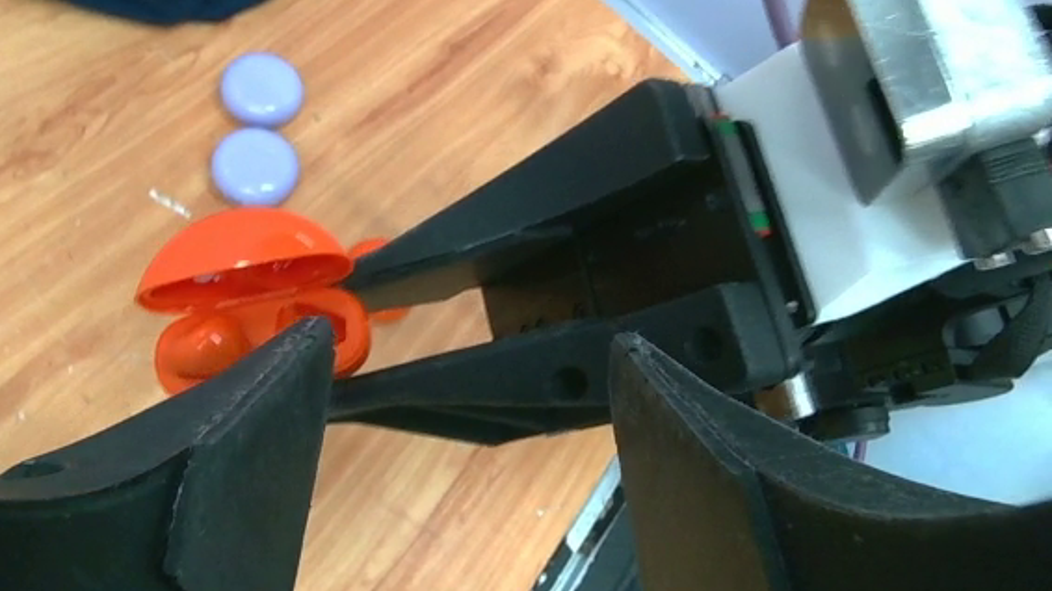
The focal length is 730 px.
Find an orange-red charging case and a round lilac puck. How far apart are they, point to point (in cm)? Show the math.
Orange-red charging case: at (244, 272), depth ≈ 15.4 cm
Round lilac puck: at (253, 166), depth ≈ 41.8 cm
Offset across the image ≈ 9.3 cm
Depth offset = 41.8 - 15.4 = 26.4 cm
Straight-line distance = √(offset across the image² + depth offset²) = √(9.3² + 26.4²) = 28.0 cm
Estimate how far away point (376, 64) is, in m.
0.500
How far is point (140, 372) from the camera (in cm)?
37.2
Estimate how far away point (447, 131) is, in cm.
49.9
